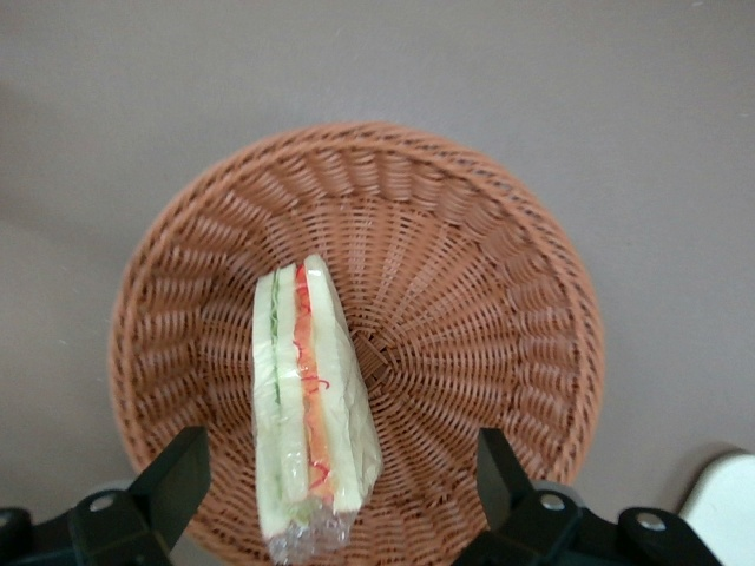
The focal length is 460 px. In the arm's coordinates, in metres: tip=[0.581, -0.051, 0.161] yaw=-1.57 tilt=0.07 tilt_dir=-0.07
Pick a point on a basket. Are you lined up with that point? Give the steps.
Basket: pixel (473, 296)
Spot straight below the gripper: (357, 362)
Gap right in the image ~ 0.076 m
Gap up in the image ~ 0.032 m
Image right, in the arm's axes = (cos(yaw), sin(yaw)) = (cos(-1.57), sin(-1.57)) = (0.001, -1.000)
Image up, in the arm's axes = (-sin(yaw), cos(yaw)) = (1.000, 0.001)
Move = gap right * image right + gap up * image up = 0.076 * (0.001, -1.000) + 0.032 * (1.000, 0.001) = (0.032, -0.076) m
New position = tip + move = (0.581, -0.051) + (0.032, -0.076) = (0.613, -0.127) m
Length of the move = sqrt(0.032**2 + (-0.076)**2) = 0.082 m
Lined up (within 0.02 m)? 0.082 >= 0.02, so no
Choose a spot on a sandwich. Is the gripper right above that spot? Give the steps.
Sandwich: pixel (310, 406)
Spot straight below the gripper: (357, 362)
Gap right in the image ~ -0.023 m
Gap up in the image ~ -0.014 m
Image right, in the arm's axes = (cos(yaw), sin(yaw)) = (cos(-1.57), sin(-1.57)) = (0.001, -1.000)
Image up, in the arm's axes = (-sin(yaw), cos(yaw)) = (1.000, 0.001)
Move = gap right * image right + gap up * image up = -0.023 * (0.001, -1.000) + (-0.014) * (1.000, 0.001) = (-0.014, 0.023) m
New position = tip + move = (0.581, -0.051) + (-0.014, 0.023) = (0.567, -0.028) m
Length of the move = sqrt((-0.014)**2 + 0.023**2) = 0.027 m
Lined up (within 0.02 m)? 0.027 >= 0.02, so no
